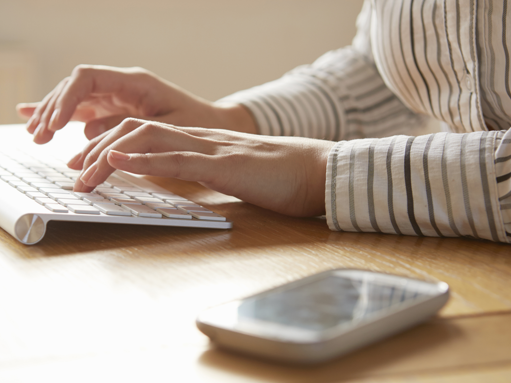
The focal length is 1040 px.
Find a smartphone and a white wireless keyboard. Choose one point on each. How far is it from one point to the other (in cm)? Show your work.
Smartphone: pixel (322, 316), depth: about 46.0 cm
White wireless keyboard: pixel (47, 184), depth: about 66.1 cm
Offset in the image plane: about 15.4 cm
Depth offset = 66.1 - 46.0 = 20.1 cm
Total distance = sqrt(offset in the image plane^2 + depth offset^2) = sqrt(15.4^2 + 20.1^2) = 25.3 cm
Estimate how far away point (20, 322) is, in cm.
48.1
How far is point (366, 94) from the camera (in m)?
0.918
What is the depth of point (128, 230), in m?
0.607
